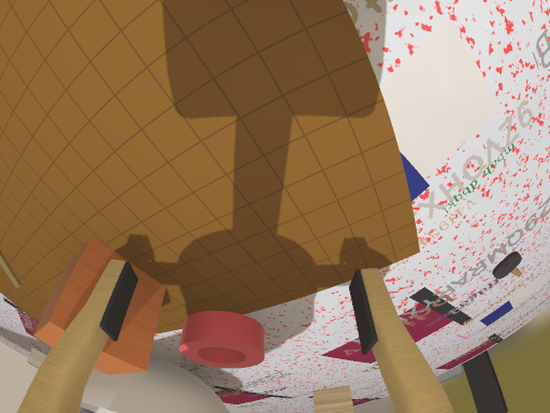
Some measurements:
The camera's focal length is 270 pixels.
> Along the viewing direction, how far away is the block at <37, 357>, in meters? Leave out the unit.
0.257
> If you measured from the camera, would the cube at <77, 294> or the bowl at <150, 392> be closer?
cube
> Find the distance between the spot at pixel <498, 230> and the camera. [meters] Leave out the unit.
0.116
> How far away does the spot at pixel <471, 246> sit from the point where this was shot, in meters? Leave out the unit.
0.123
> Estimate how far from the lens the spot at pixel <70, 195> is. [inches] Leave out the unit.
3.6
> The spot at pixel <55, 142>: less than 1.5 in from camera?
Nope
